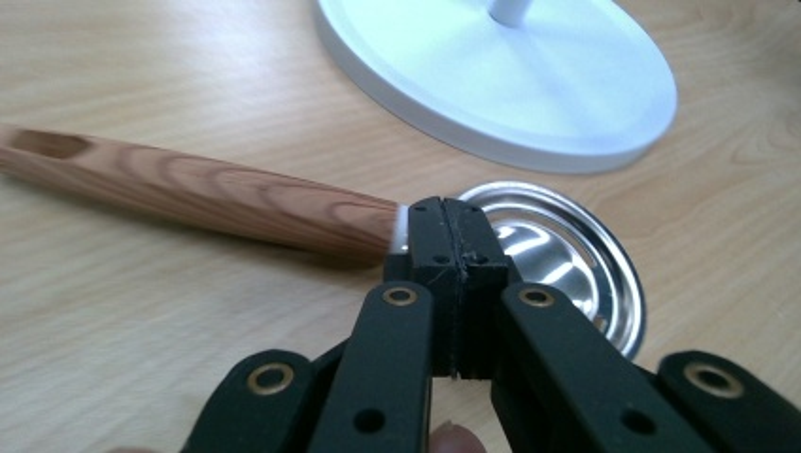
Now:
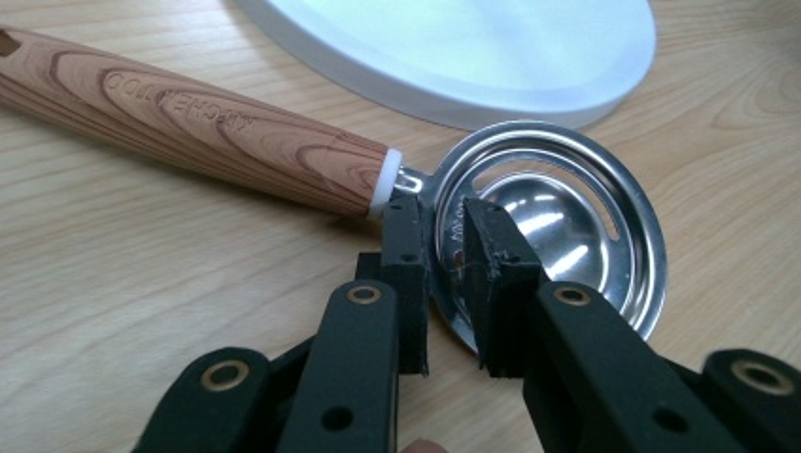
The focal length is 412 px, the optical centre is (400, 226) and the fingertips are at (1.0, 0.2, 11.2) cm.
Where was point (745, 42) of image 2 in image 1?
[752, 88]
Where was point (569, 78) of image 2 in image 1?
[610, 126]
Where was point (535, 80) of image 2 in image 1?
[583, 128]
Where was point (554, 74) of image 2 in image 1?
[598, 123]
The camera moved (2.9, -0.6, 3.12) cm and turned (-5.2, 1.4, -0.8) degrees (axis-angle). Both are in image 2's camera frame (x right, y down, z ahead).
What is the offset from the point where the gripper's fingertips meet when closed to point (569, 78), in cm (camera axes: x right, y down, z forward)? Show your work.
Match in image 1: (610, 126)
Lens distortion: small
With the camera's turn undone = (610, 126) rotated by (5.2, -1.4, 0.8) degrees = (604, 90)
Parallax in x = 604 − 569 = 35 px
Pixels from centre = 604 − 400 = 204 px
Depth = (focal length × move right − pixels from centre × move ahead) ÷ parallax = (412 × 2.9 − 204 × 3.12) ÷ 35 = (1194.8 − 636.48) ÷ 35 = 558.32 ÷ 35 = 16.0 cm
Right of the camera = (x − centre x) × depth ÷ focal length = (569 − 400) × 16.0 ÷ 412 = 6.6 cm
Down from the camera = (y − centre y) × depth ÷ focal length = (78 − 226) × 16.0 ÷ 412 = -5.7 cm
From the fingertips = (right, down, depth) − fingertips = (6.6, -5.7, 16.0) − (1.0, 0.2, 11.2) = (5.6, -5.9, 4.8) cm
Between the fingers? no
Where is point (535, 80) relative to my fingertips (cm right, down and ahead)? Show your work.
Match in image 1: (583, 128)
Lens distortion: small
With the camera's turn undone = (583, 128) rotated by (5.2, -1.4, 0.8) degrees = (577, 91)
Parallax in x = 577 − 535 = 42 px
Pixels from centre = 577 − 400 = 177 px
Depth = (focal length × move right − pixels from centre × move ahead) ÷ parallax = (412 × 2.9 − 177 × 3.12) ÷ 42 = (1194.8 − 552.24) ÷ 42 = 642.56 ÷ 42 = 15.3 cm
Right of the camera = (x − centre x) × depth ÷ focal length = (535 − 400) × 15.3 ÷ 412 = 5.0 cm
Down from the camera = (y − centre y) × depth ÷ focal length = (80 − 226) × 15.3 ÷ 412 = -5.4 cm
From the fingertips = (right, down, depth) − fingertips = (5.0, -5.4, 15.3) − (1.0, 0.2, 11.2) = (4.0, -5.6, 4.1) cm
Between the fingers? no
